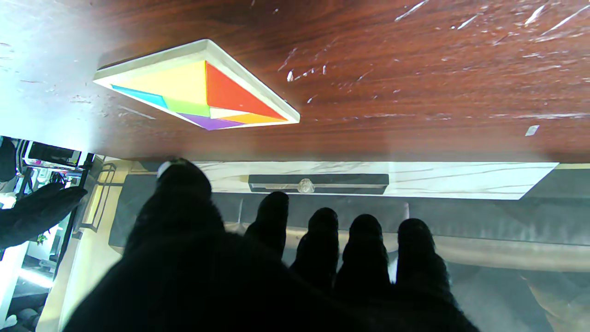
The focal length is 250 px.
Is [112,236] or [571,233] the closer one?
[571,233]

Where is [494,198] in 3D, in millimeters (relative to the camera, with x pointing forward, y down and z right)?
(509, 73, 401)

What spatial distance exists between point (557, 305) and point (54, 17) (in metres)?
0.776

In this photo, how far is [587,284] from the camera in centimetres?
43.4

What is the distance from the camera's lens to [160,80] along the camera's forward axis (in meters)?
0.226

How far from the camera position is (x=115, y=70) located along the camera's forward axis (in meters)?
0.222

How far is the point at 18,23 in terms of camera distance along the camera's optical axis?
0.175 metres

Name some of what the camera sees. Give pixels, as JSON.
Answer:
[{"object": "tray", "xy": [276, 103]}]

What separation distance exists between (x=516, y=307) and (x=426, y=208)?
0.751ft

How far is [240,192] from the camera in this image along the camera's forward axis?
730 mm

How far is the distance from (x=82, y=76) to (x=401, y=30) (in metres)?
0.284

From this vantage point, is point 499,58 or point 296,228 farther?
point 296,228

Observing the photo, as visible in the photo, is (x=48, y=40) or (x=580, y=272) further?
(x=580, y=272)

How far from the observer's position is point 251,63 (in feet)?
0.653

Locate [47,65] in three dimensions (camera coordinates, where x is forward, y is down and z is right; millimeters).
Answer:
(224, -87, -228)

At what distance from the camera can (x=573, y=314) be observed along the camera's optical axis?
16.99 inches

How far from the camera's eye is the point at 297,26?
160mm

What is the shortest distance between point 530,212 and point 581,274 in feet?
0.411
